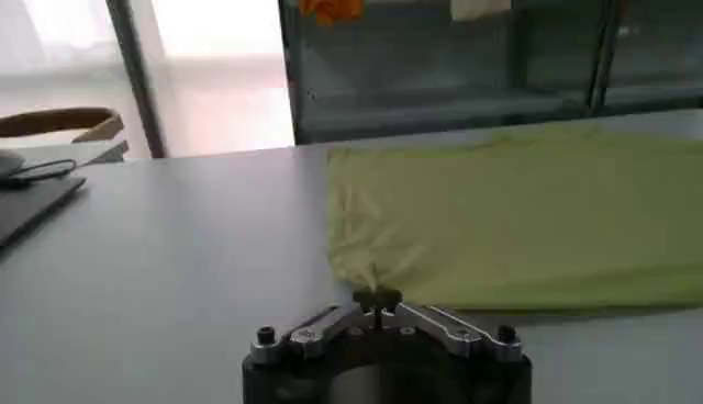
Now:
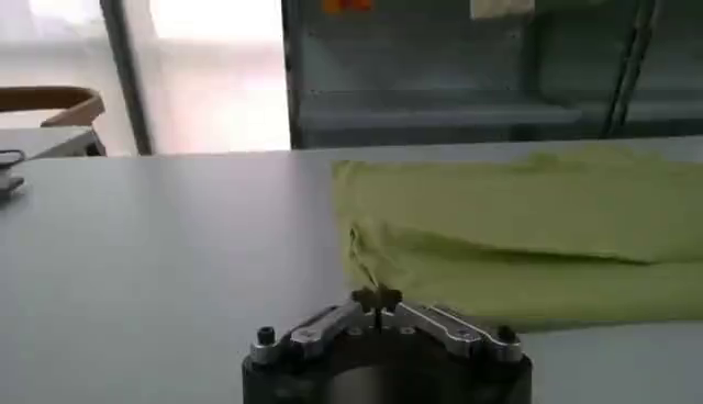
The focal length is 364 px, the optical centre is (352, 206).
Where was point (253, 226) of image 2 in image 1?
[269, 198]
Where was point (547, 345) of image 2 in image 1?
[475, 251]
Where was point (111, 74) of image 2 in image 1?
[126, 94]
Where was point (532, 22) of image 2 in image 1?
[514, 20]
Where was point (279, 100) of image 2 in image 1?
[282, 108]
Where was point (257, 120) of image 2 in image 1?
[263, 127]
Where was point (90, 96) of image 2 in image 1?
[109, 115]
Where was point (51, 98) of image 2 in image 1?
[74, 119]
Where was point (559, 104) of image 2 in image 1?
[543, 94]
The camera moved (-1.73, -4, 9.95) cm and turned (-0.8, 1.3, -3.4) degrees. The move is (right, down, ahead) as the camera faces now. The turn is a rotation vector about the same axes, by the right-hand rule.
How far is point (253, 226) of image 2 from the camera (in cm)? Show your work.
Match in image 1: (269, 198)
Lens distortion: small
Without the rotation = (269, 198) rotated by (0.8, -1.3, 3.4) degrees = (261, 188)
Parallax in y = 188 - 226 = -38 px
Pixels from centre = 188 - 206 = -18 px
Depth = (focal length * move down - pixels from centre * move ahead) / parallax = (364 * (-4) - (-18) * 9.95) / (-38) = (-1456 - (-179.1)) / (-38) = -1276.9 / (-38) = 33.6 cm
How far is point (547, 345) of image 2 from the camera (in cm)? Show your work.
Match in image 1: (475, 251)
Lens distortion: small
Without the rotation = (475, 251) rotated by (0.8, -1.3, 3.4) degrees = (463, 252)
Parallax in y = 252 - 345 = -93 px
Pixels from centre = 252 - 206 = 46 px
Depth = (focal length * move down - pixels from centre * move ahead) / parallax = (364 * (-4) - 46 * 9.95) / (-93) = (-1456 - 457.7) / (-93) = -1913.7 / (-93) = 20.6 cm
